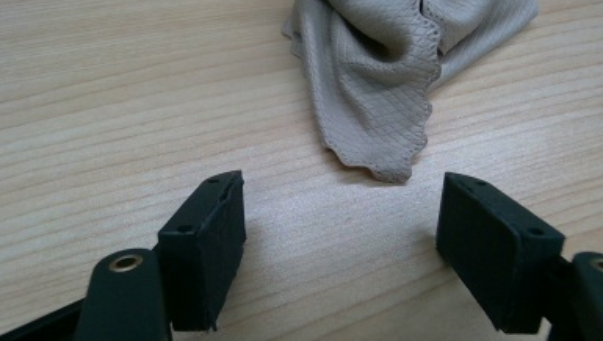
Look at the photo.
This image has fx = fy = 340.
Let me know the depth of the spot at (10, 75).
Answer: 5.8 inches
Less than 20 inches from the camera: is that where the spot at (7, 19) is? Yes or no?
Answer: yes
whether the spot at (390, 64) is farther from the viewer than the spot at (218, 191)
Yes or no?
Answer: yes
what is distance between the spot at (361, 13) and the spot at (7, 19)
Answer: 6.6 inches
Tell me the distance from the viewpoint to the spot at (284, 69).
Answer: 5.8 inches
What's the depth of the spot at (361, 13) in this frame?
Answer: 4.9 inches
